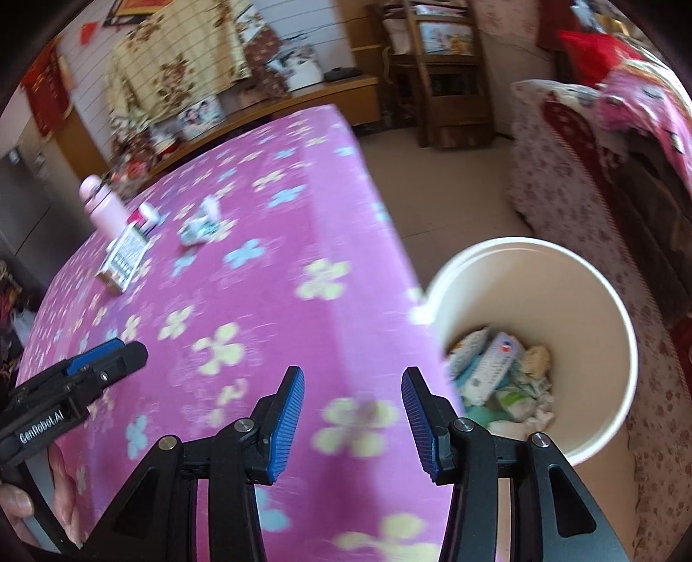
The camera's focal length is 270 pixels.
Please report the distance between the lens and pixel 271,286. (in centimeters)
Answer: 20.2 centimeters.
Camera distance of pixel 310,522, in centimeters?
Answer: 10.5 centimeters.
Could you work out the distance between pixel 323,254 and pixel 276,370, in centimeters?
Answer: 9.8 centimeters.
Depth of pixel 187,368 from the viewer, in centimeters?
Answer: 17.7 centimeters.
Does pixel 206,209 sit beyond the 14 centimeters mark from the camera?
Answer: Yes.
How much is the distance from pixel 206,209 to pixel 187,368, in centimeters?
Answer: 17.9 centimeters.
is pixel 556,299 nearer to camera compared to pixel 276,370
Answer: No.
